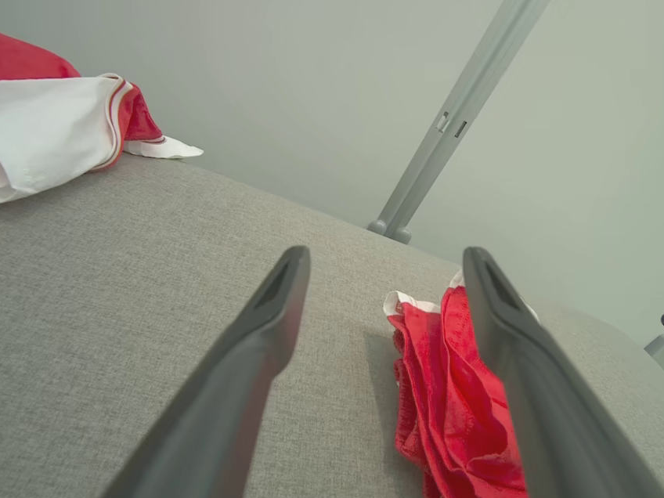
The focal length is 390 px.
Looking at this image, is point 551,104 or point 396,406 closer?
point 396,406

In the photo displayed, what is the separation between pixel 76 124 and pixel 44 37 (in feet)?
1.541

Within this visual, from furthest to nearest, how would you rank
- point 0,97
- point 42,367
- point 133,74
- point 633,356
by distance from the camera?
1. point 133,74
2. point 633,356
3. point 0,97
4. point 42,367

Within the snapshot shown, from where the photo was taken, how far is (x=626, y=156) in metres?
0.746

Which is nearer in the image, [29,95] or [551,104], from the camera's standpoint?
[29,95]

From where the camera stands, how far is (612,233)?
858mm

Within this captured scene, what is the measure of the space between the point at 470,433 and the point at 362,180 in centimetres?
60.5

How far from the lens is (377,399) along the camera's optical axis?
266 millimetres

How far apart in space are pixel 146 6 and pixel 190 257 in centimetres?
50.3

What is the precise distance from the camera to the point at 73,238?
0.274 metres

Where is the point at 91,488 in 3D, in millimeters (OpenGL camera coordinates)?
(-105, -105, -176)

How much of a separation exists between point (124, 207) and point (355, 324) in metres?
0.207

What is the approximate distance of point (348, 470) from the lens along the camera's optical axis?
22.3 cm

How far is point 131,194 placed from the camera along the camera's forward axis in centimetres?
33.8

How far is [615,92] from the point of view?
2.204ft

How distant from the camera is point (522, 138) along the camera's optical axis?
0.724 metres

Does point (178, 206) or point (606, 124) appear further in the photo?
point (606, 124)

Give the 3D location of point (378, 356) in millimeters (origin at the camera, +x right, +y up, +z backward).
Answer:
(37, -84, -298)

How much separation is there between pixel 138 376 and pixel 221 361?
177 mm

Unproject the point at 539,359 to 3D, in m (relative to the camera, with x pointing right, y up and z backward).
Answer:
(0.038, -0.021, -0.068)

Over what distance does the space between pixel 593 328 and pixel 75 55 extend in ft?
3.029

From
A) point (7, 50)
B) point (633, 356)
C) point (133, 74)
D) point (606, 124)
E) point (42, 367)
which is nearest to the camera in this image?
point (42, 367)

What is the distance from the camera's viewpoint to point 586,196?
800 millimetres
